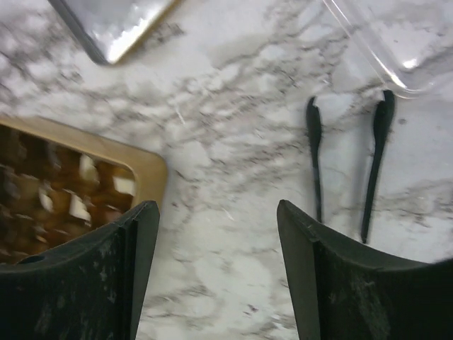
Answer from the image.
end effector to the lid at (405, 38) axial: 14.3 cm
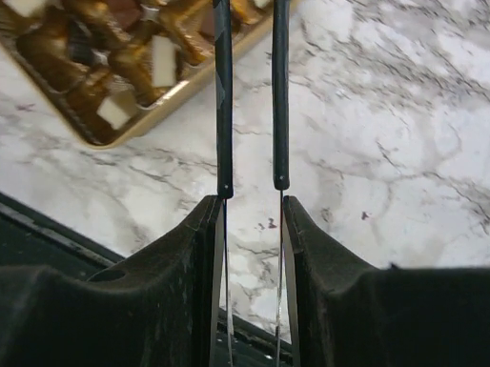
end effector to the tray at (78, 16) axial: 15.7 cm
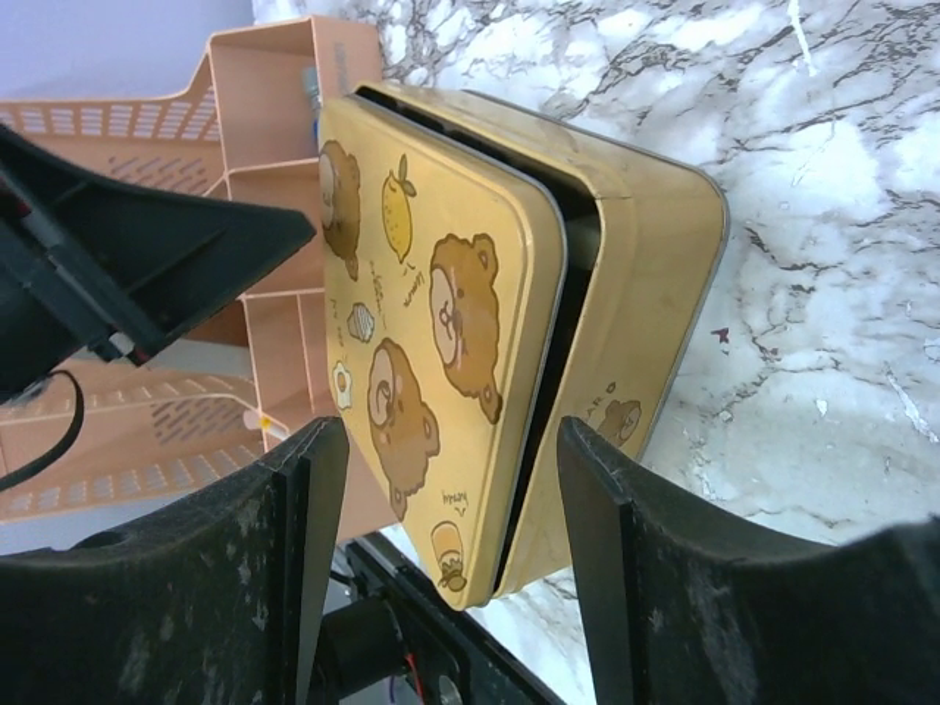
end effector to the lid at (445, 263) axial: 7.4 cm
